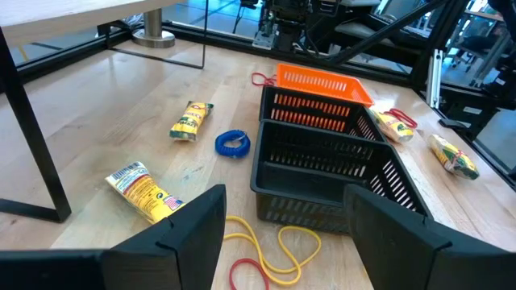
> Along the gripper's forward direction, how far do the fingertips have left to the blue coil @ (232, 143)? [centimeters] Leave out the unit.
22.8
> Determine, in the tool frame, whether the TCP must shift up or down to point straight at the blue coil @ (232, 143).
down
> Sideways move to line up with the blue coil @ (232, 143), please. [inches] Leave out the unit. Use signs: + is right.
-1.8
